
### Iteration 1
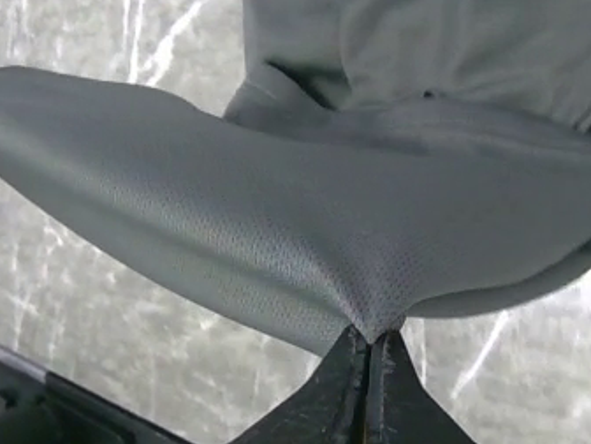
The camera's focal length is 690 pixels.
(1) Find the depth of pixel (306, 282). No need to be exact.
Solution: approx. 15 centimeters
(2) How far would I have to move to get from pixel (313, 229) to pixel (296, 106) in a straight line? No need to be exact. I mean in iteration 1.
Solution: approx. 20 centimeters
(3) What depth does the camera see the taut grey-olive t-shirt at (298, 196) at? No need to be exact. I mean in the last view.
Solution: approx. 17 centimeters

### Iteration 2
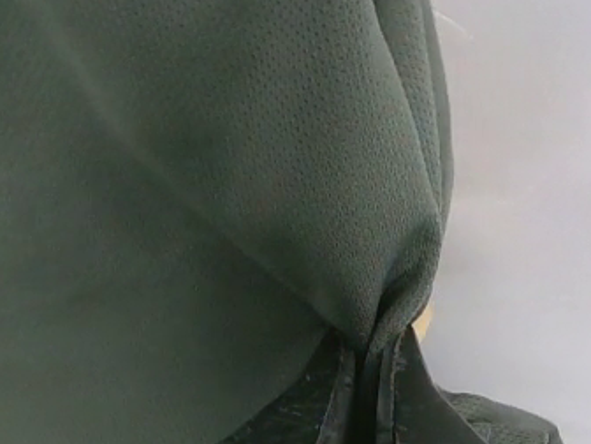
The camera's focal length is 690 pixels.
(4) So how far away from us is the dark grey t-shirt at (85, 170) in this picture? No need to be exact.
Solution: approx. 16 centimeters
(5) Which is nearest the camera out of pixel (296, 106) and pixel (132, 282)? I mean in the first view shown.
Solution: pixel (296, 106)
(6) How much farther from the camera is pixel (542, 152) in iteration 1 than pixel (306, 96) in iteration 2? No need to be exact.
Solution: 14 centimeters
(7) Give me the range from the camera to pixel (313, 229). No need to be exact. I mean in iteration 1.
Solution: approx. 16 centimeters
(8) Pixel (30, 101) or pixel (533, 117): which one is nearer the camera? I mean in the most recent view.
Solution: pixel (30, 101)
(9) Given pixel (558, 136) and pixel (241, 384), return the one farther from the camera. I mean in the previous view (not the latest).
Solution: pixel (241, 384)
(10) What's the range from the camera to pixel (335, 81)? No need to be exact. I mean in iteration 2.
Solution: approx. 12 centimeters
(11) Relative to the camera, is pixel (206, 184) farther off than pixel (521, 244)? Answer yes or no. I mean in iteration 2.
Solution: no
